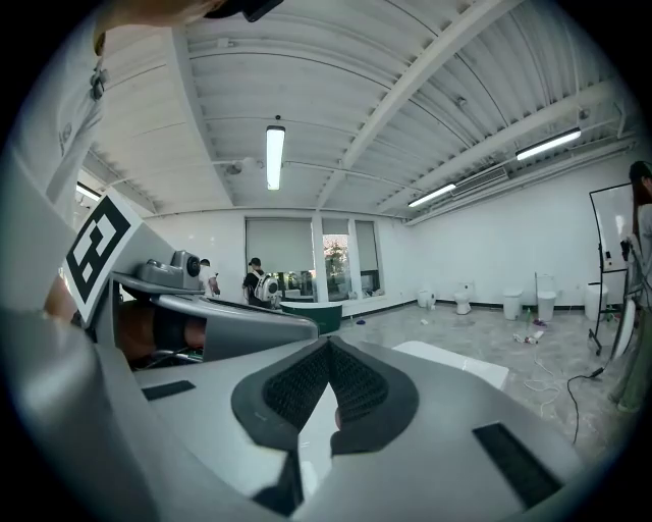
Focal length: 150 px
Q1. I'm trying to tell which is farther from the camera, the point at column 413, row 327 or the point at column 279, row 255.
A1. the point at column 279, row 255

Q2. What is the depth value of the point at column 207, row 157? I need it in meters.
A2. 1.38 metres

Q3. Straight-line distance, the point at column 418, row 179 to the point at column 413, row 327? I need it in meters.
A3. 2.94 metres

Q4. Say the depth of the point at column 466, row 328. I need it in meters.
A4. 2.01 metres

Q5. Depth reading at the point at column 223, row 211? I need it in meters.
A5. 2.94 metres

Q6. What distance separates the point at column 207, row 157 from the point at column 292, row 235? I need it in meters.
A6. 2.36 metres

